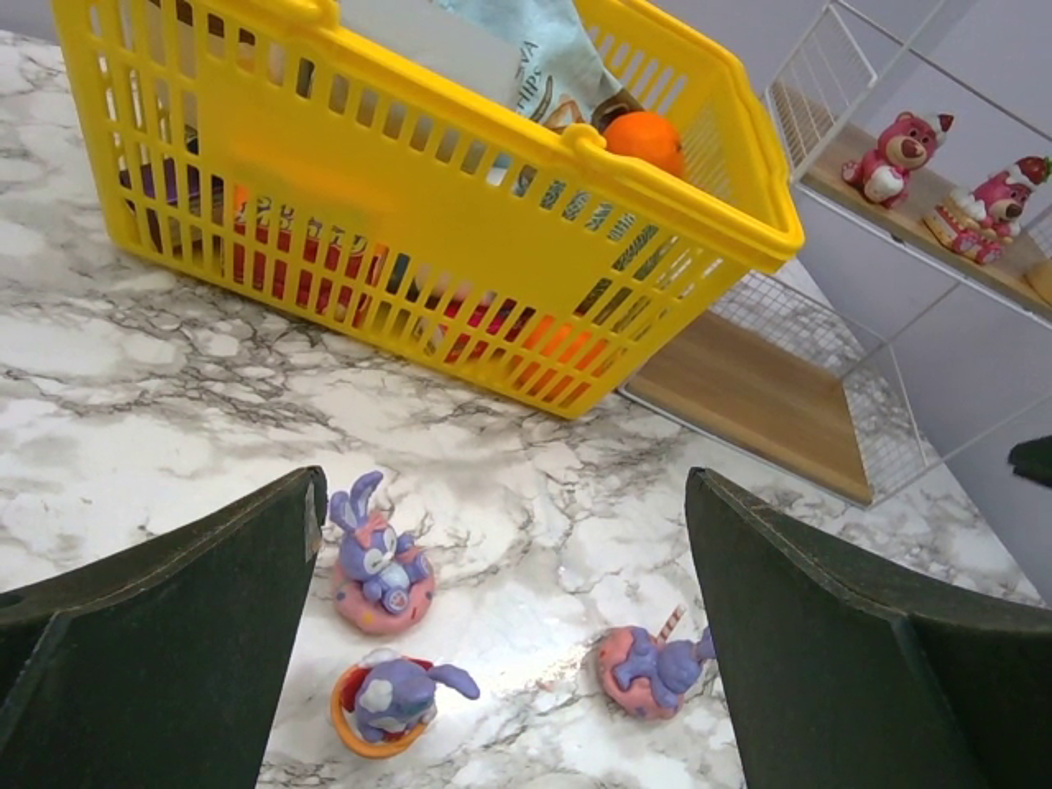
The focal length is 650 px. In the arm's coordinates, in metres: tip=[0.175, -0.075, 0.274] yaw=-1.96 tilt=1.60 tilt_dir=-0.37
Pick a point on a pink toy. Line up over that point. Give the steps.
Pink toy: at (911, 140)
Going straight down, the gripper lands at: (310, 752)
Gap right in the picture ≈ 0.274 m
Gap up in the picture ≈ 0.337 m
Picture right, in the arm's axes = (cos(yaw), sin(yaw)) = (cos(-1.96), sin(-1.96)) = (-0.379, -0.925)
Picture up, in the arm's axes = (-sin(yaw), cos(yaw)) = (0.925, -0.379)
Move = gap right · picture right + gap up · picture up = 0.274 · (-0.379, -0.925) + 0.337 · (0.925, -0.379) = (0.208, -0.381) m
Target = tip + move = (0.175, -0.075) + (0.208, -0.381) = (0.383, -0.456) m
Distance to move = √(0.208² + (-0.381)²) = 0.434 m
Already lined up (within 0.02 m)? 0.434 ≥ 0.02, so no
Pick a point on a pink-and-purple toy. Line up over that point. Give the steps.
Pink-and-purple toy: at (382, 574)
Going straight down, the gripper lands at: (310, 752)
Gap right in the picture ≈ 0.016 m
Gap up in the picture ≈ 0.089 m
Picture right, in the arm's axes = (cos(yaw), sin(yaw)) = (cos(-1.96), sin(-1.96)) = (-0.379, -0.925)
Picture up, in the arm's axes = (-sin(yaw), cos(yaw)) = (0.925, -0.379)
Move = gap right · picture right + gap up · picture up = 0.016 · (-0.379, -0.925) + 0.089 · (0.925, -0.379) = (0.076, -0.049) m
Target = tip + move = (0.175, -0.075) + (0.076, -0.049) = (0.251, -0.124) m
Distance to move = √(0.076² + (-0.049)²) = 0.090 m
Already lined up (within 0.02 m)? 0.090 ≥ 0.02, so no
